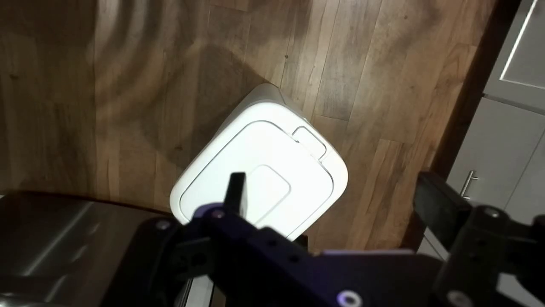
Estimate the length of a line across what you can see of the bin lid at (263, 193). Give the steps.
Actual size ≈ 25.6 cm
Edge pixels: (220, 150), (297, 227)
Size in the image = √((297 - 220)² + (227 - 150)²) = 109 px
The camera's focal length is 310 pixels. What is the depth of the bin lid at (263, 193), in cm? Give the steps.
Distance from the camera = focal length × actual size / size in the image = 310 × 25.6 / 109 = 72.8 cm
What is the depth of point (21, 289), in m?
0.94
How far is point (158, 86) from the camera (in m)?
1.21
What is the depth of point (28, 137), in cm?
125.3
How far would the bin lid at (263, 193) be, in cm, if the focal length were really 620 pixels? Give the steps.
Distance from the camera = focal length × actual size / size in the image = 620 × 25.6 / 109 = 145.6 cm
